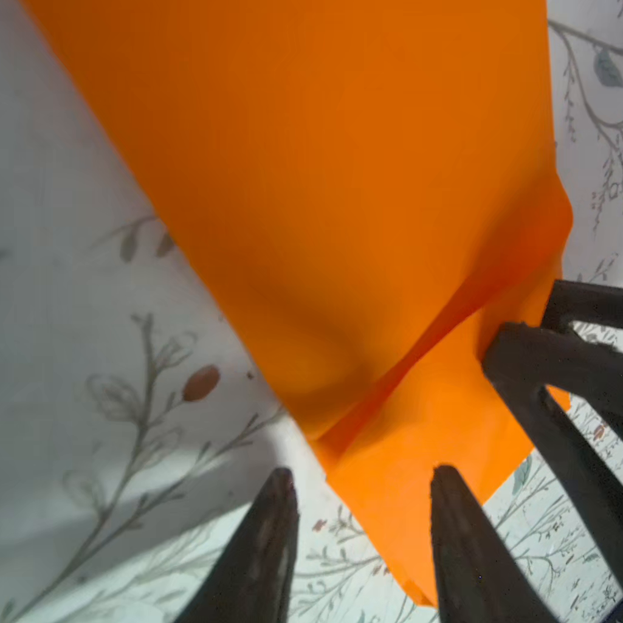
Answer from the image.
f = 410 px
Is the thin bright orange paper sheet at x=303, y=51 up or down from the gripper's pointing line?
up

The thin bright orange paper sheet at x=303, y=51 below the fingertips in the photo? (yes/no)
no

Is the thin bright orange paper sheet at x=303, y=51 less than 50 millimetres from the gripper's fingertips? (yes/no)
no

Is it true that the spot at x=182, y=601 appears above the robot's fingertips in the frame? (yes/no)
no

